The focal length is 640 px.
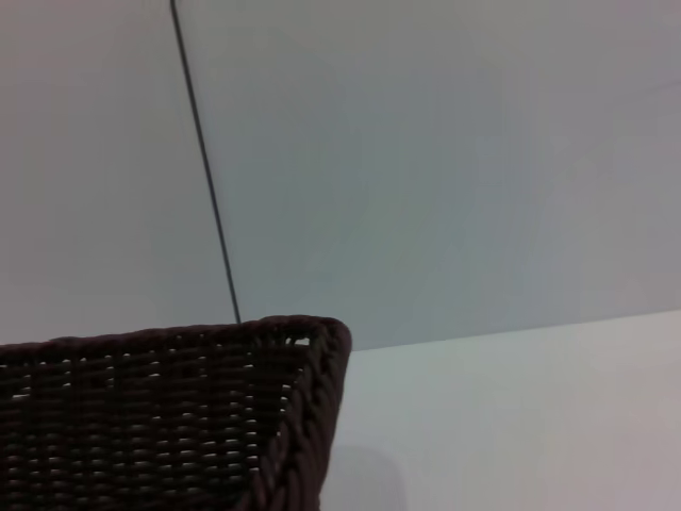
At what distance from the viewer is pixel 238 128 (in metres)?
0.492

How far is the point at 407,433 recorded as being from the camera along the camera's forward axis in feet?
1.312

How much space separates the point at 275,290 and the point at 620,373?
265 millimetres

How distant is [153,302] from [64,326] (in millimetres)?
85

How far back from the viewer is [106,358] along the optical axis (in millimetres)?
309

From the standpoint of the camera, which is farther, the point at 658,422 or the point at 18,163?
the point at 18,163

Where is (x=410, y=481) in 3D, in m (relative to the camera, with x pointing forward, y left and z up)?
(0.354, -0.034, -0.123)

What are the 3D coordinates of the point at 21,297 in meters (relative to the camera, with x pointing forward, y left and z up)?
(0.556, 0.278, -0.035)

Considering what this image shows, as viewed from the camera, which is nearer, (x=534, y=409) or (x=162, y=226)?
(x=534, y=409)

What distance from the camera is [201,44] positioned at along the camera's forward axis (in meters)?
0.477

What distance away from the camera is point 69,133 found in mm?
508

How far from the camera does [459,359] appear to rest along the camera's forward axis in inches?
19.16

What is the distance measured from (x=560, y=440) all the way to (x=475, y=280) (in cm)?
16.3

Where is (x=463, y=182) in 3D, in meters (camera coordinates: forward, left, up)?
(0.483, -0.087, 0.056)

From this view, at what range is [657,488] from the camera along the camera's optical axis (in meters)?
0.318

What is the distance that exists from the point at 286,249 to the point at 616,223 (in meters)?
0.250

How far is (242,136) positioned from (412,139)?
0.130m

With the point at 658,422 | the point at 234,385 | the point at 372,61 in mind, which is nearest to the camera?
the point at 234,385

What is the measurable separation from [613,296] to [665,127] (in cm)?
12.9

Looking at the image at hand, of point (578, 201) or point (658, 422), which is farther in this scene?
point (578, 201)

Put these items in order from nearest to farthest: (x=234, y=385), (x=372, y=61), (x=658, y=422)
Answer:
(x=234, y=385) → (x=658, y=422) → (x=372, y=61)

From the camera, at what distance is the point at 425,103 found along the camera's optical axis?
18.45 inches

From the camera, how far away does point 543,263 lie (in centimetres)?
49.4
